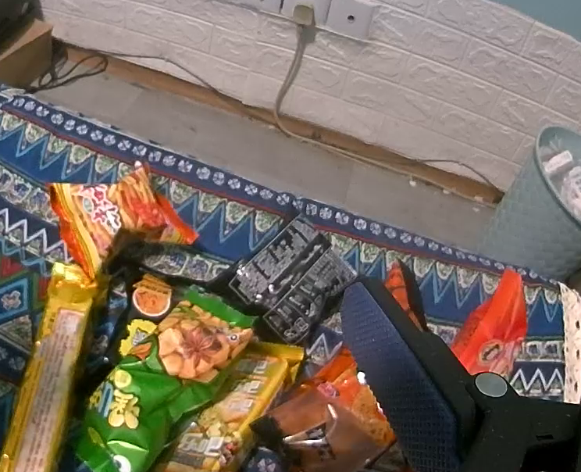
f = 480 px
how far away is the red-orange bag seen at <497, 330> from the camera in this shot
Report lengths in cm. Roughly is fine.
Approximately 32 centimeters.
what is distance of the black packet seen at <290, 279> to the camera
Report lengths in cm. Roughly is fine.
Approximately 34 centimeters.
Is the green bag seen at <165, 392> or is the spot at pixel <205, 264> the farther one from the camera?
The spot at pixel <205, 264>.
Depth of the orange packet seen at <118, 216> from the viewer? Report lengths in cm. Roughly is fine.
Approximately 31 centimeters.
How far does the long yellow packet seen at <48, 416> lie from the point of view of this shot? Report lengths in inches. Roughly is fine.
Approximately 10 inches.
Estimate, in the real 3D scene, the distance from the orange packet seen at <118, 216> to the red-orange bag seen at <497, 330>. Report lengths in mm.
Approximately 281 millimeters.
